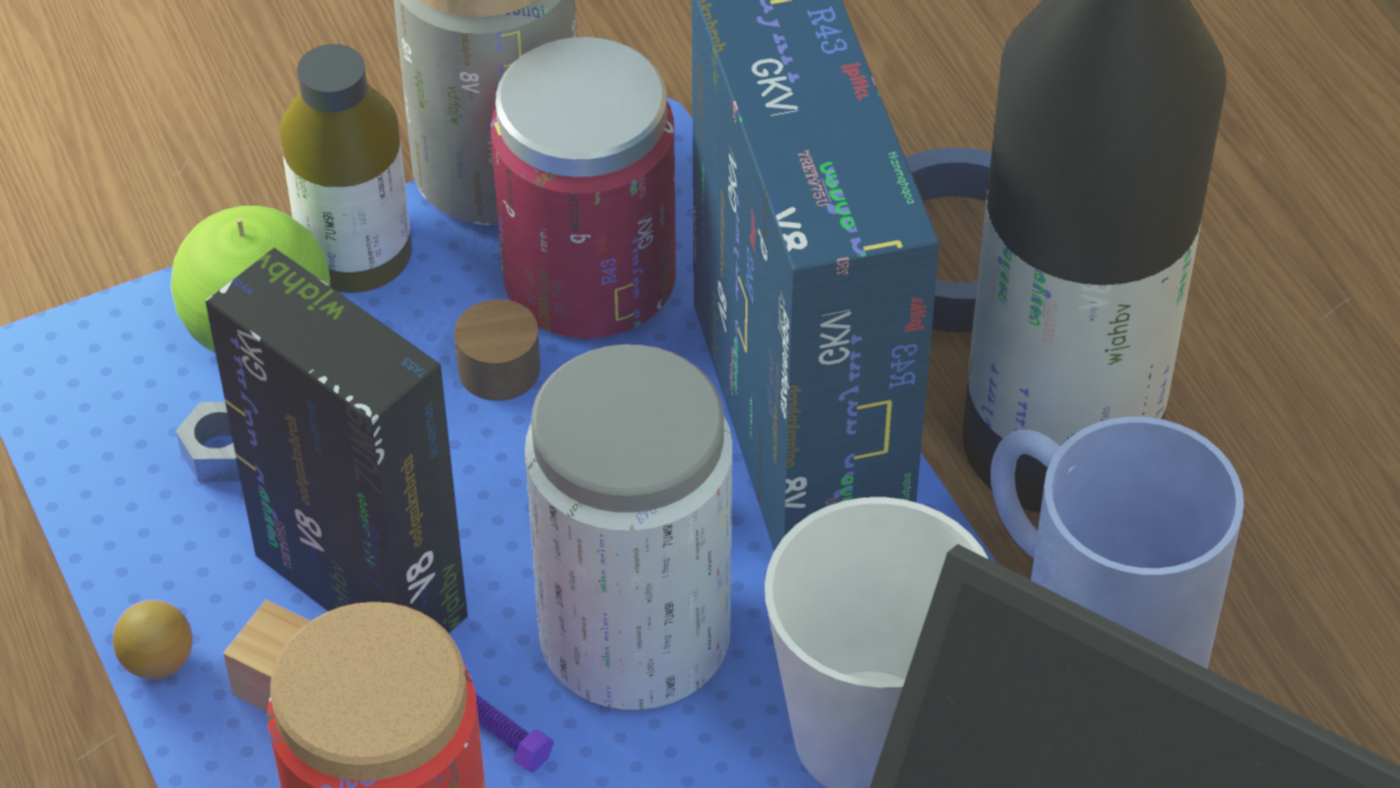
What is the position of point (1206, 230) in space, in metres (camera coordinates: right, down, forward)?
(0.241, -0.078, 1.447)

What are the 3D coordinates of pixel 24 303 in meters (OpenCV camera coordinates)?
(-0.316, -0.042, 1.419)

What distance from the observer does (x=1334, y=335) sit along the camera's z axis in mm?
1405

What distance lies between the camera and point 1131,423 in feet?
4.05

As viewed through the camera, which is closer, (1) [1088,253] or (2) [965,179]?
(1) [1088,253]

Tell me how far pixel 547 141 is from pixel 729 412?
154mm

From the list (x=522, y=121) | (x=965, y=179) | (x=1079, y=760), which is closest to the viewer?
(x=1079, y=760)

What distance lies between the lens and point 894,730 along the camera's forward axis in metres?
1.11

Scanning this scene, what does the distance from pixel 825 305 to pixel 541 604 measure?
18.1 cm

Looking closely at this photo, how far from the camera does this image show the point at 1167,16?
114.4 centimetres

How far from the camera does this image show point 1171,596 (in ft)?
3.94

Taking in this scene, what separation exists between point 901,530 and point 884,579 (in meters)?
0.03

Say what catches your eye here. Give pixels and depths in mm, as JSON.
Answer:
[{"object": "box", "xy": [808, 257], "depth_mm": 1163}, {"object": "ball", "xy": [152, 639], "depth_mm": 1263}]

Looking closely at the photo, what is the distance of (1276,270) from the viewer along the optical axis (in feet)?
4.69

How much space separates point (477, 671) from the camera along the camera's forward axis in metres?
1.29

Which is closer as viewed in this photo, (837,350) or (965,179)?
(837,350)

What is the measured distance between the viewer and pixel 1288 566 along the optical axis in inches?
52.07

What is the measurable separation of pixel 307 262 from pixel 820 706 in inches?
13.21
